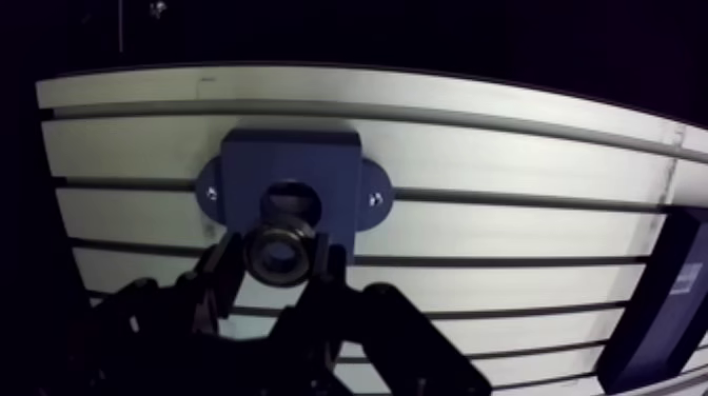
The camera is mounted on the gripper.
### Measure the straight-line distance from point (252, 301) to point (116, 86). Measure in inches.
7 inches.

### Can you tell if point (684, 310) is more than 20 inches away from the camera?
No.

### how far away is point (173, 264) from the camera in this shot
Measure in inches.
11 inches.

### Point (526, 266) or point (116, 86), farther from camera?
Point (526, 266).

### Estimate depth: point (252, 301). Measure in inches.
11 inches.

